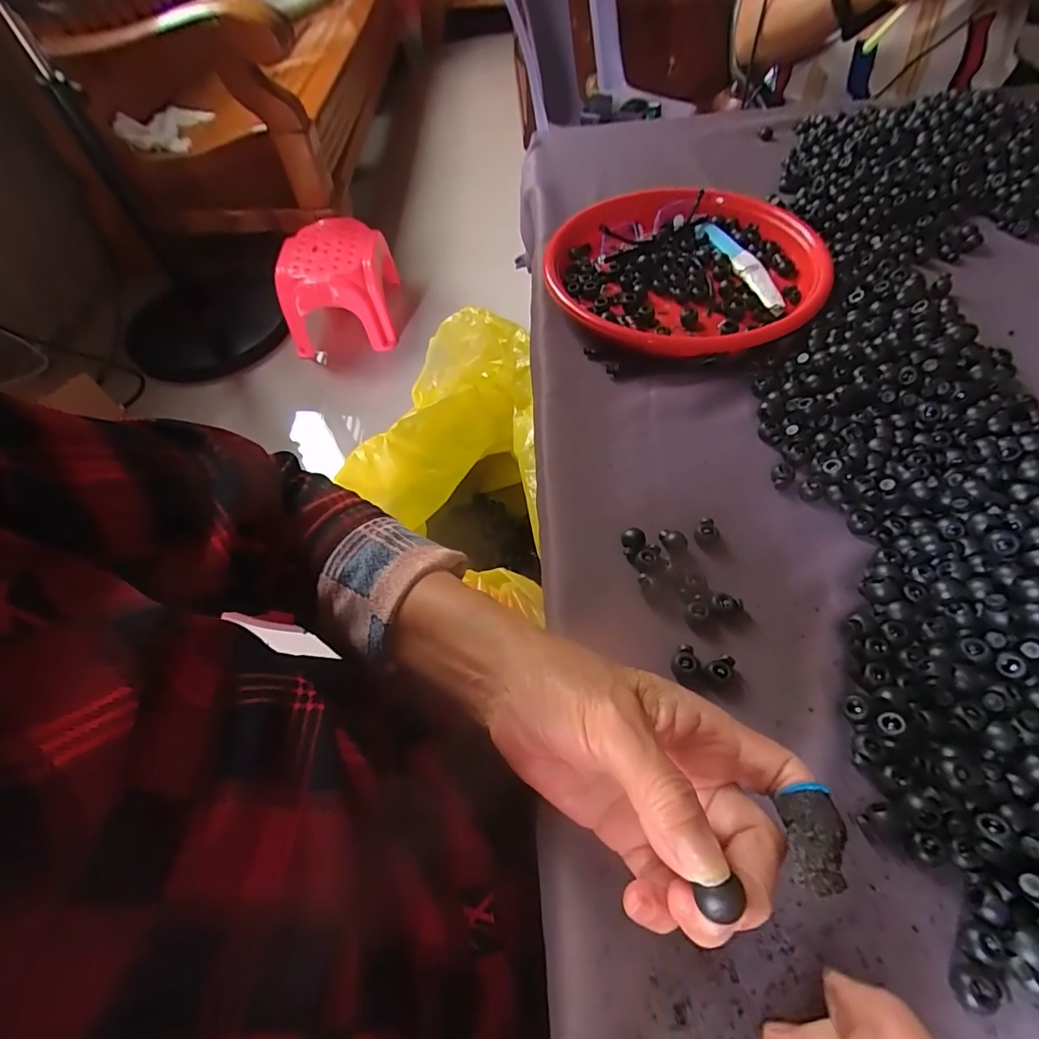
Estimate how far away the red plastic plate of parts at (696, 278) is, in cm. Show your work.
Edges: (543, 273), (833, 273)
Physical size ≈ 27.8 cm
Size in the image = 833 - 543 = 290 px
Focal length ≈ 510 px
Distance = focal length · physical size / size in the image = 510 · 27.8 / 290 = 48.9 cm
